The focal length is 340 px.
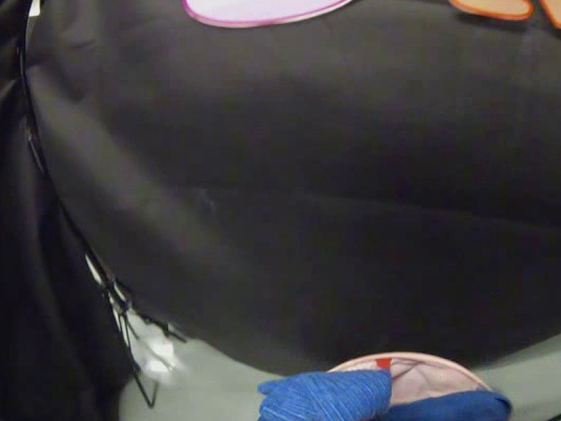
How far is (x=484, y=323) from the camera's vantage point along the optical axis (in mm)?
560

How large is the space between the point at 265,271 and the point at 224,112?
32.9cm

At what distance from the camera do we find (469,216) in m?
0.451

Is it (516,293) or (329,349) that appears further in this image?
(329,349)

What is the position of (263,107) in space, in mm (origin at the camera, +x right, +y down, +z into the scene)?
(-27, -160, 443)

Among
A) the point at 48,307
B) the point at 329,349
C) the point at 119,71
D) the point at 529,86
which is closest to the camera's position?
the point at 529,86

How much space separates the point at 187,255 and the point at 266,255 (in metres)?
0.166

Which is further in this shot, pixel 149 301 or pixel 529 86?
pixel 149 301

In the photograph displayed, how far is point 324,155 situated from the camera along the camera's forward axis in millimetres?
461

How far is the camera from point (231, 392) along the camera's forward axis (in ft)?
2.779

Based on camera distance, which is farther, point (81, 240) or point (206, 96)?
point (81, 240)

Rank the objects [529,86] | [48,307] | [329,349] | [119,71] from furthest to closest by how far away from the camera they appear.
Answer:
[329,349]
[48,307]
[119,71]
[529,86]

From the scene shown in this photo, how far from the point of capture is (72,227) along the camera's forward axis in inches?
25.61

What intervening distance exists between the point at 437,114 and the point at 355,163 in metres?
0.137

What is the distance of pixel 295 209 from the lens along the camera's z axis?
0.522 m

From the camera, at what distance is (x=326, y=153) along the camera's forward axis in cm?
45.8

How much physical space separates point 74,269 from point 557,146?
0.959 m

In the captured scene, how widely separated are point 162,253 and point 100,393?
0.549 meters

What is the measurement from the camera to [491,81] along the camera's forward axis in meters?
0.346

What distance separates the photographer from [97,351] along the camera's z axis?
2.397 ft

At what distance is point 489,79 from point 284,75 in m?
0.261

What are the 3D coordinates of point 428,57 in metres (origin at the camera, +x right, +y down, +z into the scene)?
(0.168, -0.229, 0.354)

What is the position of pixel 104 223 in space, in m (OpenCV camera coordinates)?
(-0.366, 0.011, 0.636)
